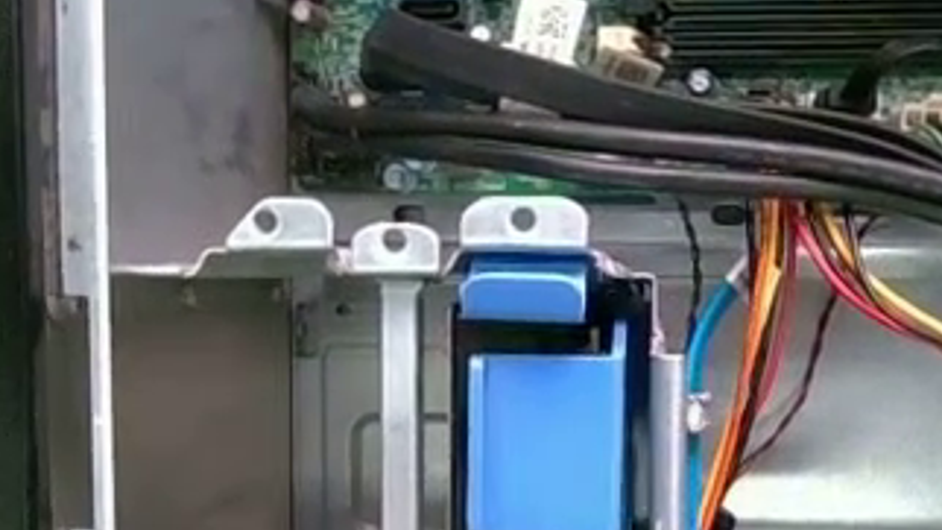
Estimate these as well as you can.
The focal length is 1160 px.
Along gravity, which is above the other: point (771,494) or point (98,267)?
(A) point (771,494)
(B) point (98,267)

(B)

